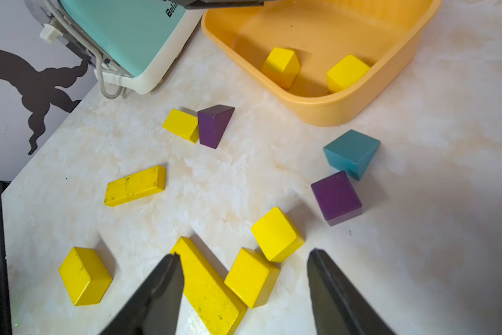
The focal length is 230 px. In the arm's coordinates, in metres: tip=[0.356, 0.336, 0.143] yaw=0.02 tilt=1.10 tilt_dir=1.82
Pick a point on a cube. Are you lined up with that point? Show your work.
Cube: pixel (87, 277)
Where the gripper would land, going straight down: (308, 284)
Gap right in the image ≈ -0.232 m
Gap up in the image ≈ 0.007 m
Image right, in the arm's axes = (cos(yaw), sin(yaw)) = (cos(0.02), sin(0.02)) = (1.000, 0.020)
Image up, in the arm's axes = (-sin(yaw), cos(yaw)) = (-0.020, 1.000)
Move = gap right · image right + gap up · image up = -0.232 · (1.000, 0.020) + 0.007 · (-0.020, 1.000) = (-0.232, 0.002) m
Goal = tip + move = (0.356, 0.336) + (-0.232, 0.002) = (0.124, 0.338) m
Length of the move = √((-0.232)² + 0.002²) = 0.232 m
Lined up (within 0.02 m)? 0.232 ≥ 0.02, so no
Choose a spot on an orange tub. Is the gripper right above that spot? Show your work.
Orange tub: pixel (358, 5)
Where the gripper would land, going straight down: (308, 284)
Gap right in the image ≈ 0.103 m
Gap up in the image ≈ 0.260 m
Image right, in the arm's axes = (cos(yaw), sin(yaw)) = (cos(0.02), sin(0.02)) = (1.000, 0.020)
Image up, in the arm's axes = (-sin(yaw), cos(yaw)) = (-0.020, 1.000)
Move = gap right · image right + gap up · image up = 0.103 · (1.000, 0.020) + 0.260 · (-0.020, 1.000) = (0.098, 0.262) m
Goal = tip + move = (0.356, 0.336) + (0.098, 0.262) = (0.454, 0.598) m
Length of the move = √(0.098² + 0.262²) = 0.280 m
Lined up (within 0.02 m)? 0.280 ≥ 0.02, so no
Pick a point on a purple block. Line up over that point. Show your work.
Purple block: pixel (340, 203)
Where the gripper would land, going straight down: (308, 284)
Gap right in the image ≈ 0.038 m
Gap up in the image ≈ 0.048 m
Image right, in the arm's axes = (cos(yaw), sin(yaw)) = (cos(0.02), sin(0.02)) = (1.000, 0.020)
Image up, in the arm's axes = (-sin(yaw), cos(yaw)) = (-0.020, 1.000)
Move = gap right · image right + gap up · image up = 0.038 · (1.000, 0.020) + 0.048 · (-0.020, 1.000) = (0.037, 0.049) m
Goal = tip + move = (0.356, 0.336) + (0.037, 0.049) = (0.393, 0.385) m
Length of the move = √(0.037² + 0.049²) = 0.061 m
Lined up before moving (within 0.02 m)? 0.061 ≥ 0.02, so no
